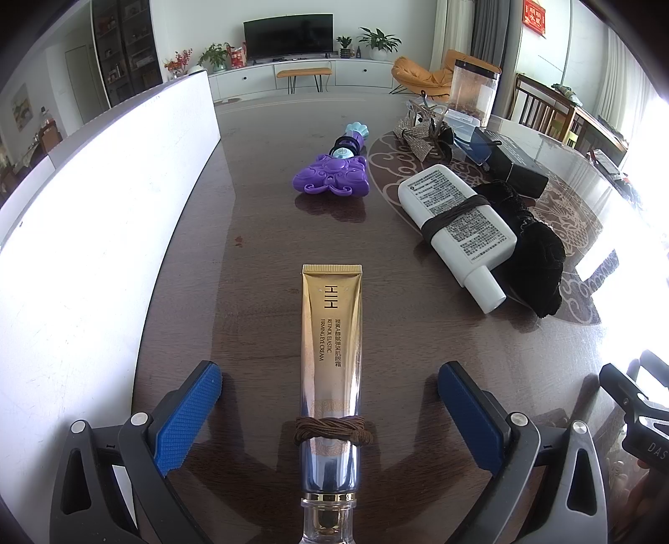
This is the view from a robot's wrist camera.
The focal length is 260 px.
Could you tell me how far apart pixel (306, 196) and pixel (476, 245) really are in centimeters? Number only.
12.4
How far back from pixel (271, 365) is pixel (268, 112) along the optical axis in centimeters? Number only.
20.7
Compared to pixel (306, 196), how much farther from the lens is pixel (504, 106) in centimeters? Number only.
132.5
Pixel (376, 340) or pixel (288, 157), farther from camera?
pixel (288, 157)
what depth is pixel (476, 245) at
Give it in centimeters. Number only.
12.5
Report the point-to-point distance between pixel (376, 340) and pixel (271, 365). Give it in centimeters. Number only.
5.2
